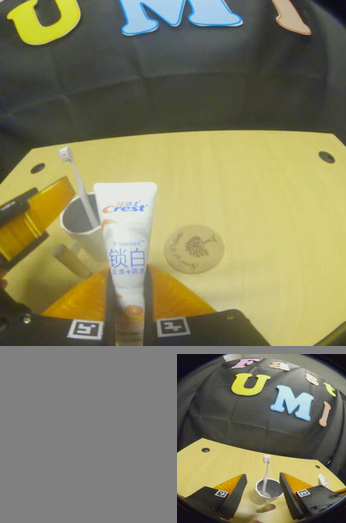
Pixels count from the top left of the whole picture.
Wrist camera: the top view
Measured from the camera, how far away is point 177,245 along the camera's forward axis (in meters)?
0.275

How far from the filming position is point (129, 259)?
0.115m

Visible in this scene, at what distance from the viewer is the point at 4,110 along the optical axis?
58.8 cm

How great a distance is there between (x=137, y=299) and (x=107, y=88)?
634 millimetres

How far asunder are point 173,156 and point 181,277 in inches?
12.49

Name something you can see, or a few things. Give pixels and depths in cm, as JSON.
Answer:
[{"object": "round brown coaster", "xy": [194, 249], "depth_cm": 26.8}, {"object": "white toothpaste tube", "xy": [127, 233], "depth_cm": 11.5}, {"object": "pale wooden desktop", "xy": [285, 216], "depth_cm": 29.9}, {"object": "cup", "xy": [78, 227], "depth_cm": 23.5}]

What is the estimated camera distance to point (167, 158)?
47.1 centimetres

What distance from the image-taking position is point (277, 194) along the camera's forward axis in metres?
0.340

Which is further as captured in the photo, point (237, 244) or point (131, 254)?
point (237, 244)

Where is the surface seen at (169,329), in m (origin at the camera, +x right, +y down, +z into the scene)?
(0.004, 0.074, 0.059)

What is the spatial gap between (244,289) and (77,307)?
0.737ft

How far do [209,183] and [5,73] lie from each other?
34.48 inches

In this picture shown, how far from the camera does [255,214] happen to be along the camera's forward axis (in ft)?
1.025

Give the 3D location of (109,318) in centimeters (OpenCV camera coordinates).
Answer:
(-2.6, 8.2, 6.9)

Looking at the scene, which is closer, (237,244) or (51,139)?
(237,244)

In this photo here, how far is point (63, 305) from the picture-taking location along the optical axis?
0.071 meters

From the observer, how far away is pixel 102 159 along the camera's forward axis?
1.627 ft

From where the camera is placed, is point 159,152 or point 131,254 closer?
point 131,254
